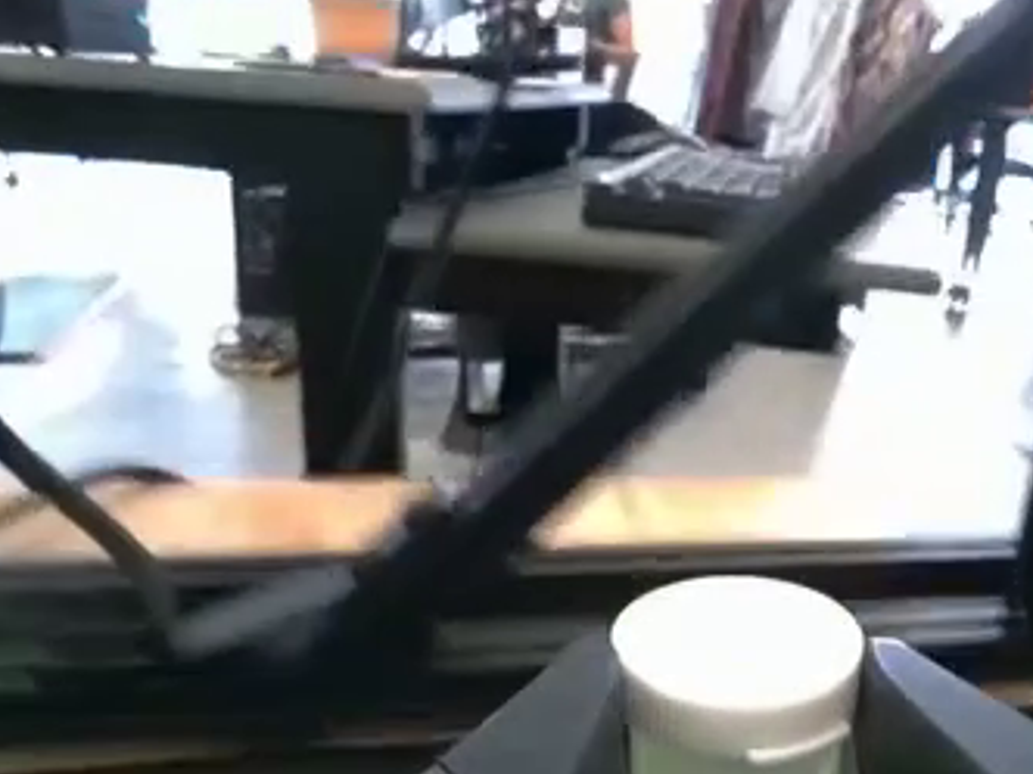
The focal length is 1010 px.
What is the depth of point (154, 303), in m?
3.701
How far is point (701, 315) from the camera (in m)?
0.247
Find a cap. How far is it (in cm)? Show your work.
Location: (738, 648)
Edges: (615, 644), (857, 687)
Apparent span = sqrt((857 - 615)^2 + (687 - 644)^2) = 246 px
Physical span ≈ 2.5 cm
Depth = focal length * physical span / apparent span = 1010 * 2.5 / 246 = 10.3 cm
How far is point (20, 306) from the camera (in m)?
3.409
